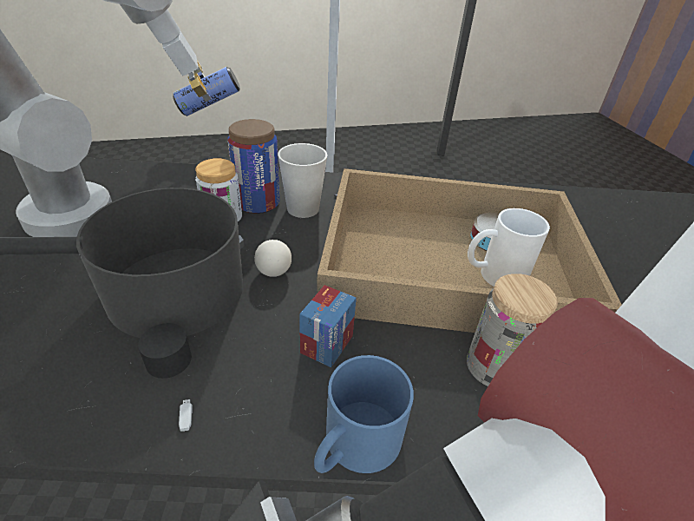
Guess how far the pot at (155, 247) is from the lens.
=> 71.6 cm.
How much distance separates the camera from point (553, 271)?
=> 74.5 cm.
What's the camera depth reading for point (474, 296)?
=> 59.1 cm.
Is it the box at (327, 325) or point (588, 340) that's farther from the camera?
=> The box at (327, 325).
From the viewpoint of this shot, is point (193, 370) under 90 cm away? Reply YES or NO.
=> YES.
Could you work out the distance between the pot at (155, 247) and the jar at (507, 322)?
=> 53.9 cm.
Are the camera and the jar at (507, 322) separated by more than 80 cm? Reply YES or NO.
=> NO.
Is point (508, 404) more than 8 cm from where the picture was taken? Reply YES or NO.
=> YES.
